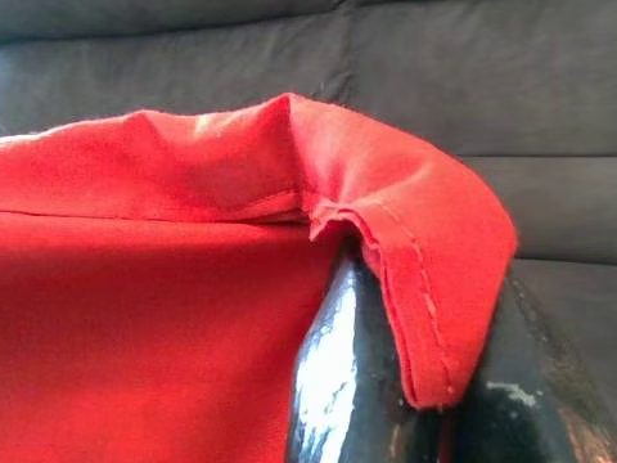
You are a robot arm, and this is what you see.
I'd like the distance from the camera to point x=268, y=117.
8.6 cm

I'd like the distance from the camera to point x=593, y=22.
54.6 cm

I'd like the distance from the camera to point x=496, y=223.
6.6 cm

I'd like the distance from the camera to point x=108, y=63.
82.2 cm

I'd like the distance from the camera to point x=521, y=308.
6.0 cm

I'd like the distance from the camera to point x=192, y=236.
9.6 cm

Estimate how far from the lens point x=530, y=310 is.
6.0 cm

